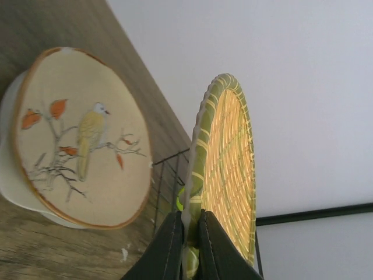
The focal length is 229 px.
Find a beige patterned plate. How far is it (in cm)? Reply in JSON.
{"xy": [81, 137], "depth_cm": 24.5}
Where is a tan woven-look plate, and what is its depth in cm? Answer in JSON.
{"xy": [228, 169], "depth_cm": 17.7}
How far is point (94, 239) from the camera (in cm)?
25.8
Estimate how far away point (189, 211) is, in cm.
8.2
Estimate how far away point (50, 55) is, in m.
0.216
